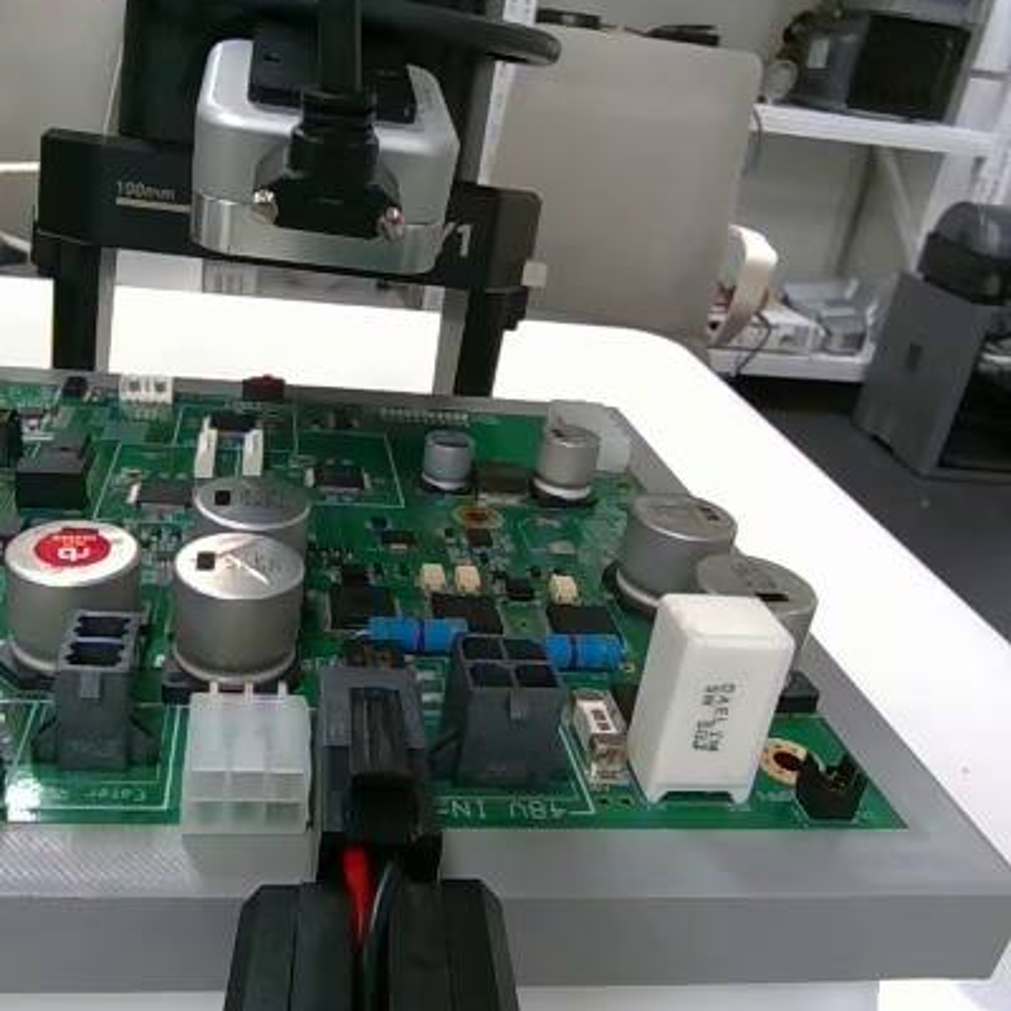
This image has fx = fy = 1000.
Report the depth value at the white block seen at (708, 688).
12.0cm
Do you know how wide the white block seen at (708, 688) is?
1.6cm
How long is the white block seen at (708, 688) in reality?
2.4cm
